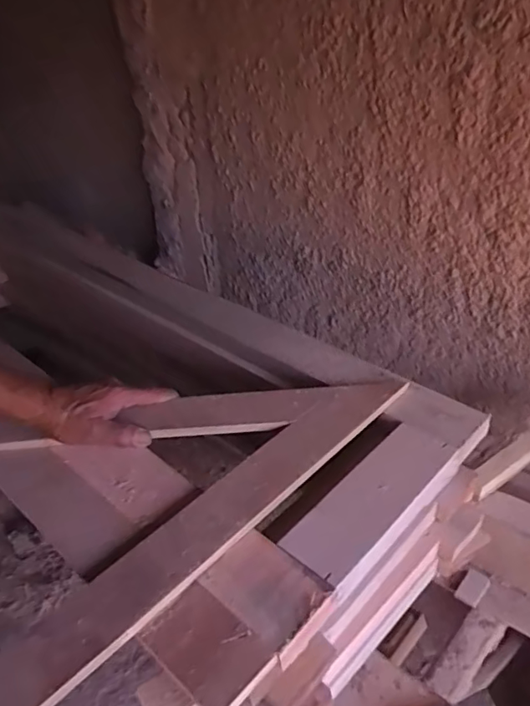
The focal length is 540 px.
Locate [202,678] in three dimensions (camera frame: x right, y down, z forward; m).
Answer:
(-0.046, 0.242, 0.403)

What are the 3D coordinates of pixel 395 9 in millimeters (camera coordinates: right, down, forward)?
(214, -558, 885)

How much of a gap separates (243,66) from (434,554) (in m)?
0.97

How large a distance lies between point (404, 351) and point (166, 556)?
798 millimetres

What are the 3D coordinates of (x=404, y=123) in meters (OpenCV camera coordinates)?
(0.244, -0.401, 0.945)

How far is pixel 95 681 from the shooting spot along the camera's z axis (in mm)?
1275

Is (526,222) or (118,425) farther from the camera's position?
(526,222)

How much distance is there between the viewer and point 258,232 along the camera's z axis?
126.7cm

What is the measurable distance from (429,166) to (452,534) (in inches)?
25.12

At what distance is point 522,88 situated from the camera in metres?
0.82

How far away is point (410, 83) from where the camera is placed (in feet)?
2.98

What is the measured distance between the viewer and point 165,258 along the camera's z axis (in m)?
1.47

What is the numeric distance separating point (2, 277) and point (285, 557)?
113.4cm

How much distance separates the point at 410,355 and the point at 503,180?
1.325 feet

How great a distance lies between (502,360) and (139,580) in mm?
827

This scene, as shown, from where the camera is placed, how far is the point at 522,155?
2.791ft

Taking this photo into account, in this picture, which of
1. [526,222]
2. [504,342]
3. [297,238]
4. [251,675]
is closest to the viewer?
[251,675]

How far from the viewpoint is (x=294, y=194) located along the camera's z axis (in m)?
1.15

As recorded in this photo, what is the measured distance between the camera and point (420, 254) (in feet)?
3.41

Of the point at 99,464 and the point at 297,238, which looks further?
the point at 297,238

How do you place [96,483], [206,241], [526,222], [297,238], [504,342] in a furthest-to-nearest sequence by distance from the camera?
[206,241] > [297,238] > [504,342] > [526,222] > [96,483]

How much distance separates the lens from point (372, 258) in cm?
111.2

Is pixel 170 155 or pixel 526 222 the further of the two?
pixel 170 155
